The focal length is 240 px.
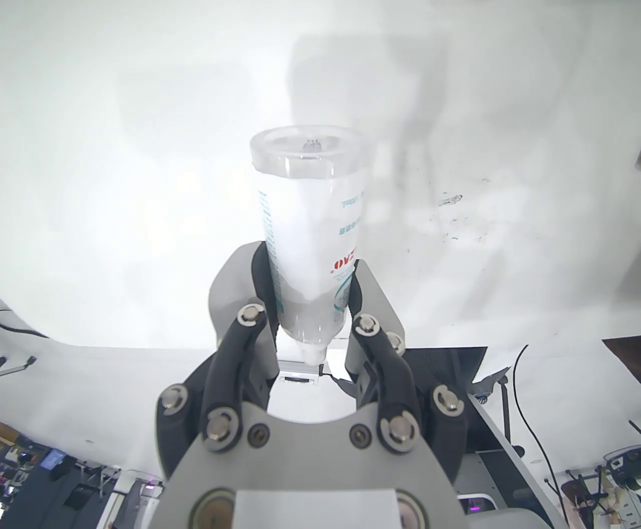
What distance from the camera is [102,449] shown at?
110.04 inches

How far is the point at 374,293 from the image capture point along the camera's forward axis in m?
0.109

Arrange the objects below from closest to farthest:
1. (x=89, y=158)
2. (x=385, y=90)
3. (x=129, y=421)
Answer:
(x=385, y=90) < (x=89, y=158) < (x=129, y=421)

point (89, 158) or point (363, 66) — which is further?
point (89, 158)

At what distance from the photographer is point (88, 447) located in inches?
110.09

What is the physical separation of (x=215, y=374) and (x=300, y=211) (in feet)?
0.194

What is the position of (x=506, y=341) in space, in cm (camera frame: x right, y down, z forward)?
(18.1, 7.0, 21.4)

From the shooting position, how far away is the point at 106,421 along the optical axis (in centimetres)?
217.8

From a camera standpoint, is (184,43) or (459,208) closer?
(184,43)

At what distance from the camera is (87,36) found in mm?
97

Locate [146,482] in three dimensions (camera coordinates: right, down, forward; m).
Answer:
(-2.433, 3.184, 3.229)

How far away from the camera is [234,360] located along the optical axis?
77 mm

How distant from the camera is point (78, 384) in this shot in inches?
69.19

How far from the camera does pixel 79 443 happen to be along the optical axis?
108.31 inches

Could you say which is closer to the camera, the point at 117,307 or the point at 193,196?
the point at 193,196

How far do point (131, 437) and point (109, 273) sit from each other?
131.61 inches

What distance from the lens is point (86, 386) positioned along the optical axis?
176.0cm

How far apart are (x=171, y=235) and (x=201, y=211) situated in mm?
34

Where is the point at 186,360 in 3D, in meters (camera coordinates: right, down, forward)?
(-0.750, 0.564, 1.411)

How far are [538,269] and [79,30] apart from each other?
0.303m

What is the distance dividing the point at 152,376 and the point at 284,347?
1.822 m

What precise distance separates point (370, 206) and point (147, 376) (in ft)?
6.547

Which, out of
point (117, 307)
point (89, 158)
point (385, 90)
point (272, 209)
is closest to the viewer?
point (272, 209)
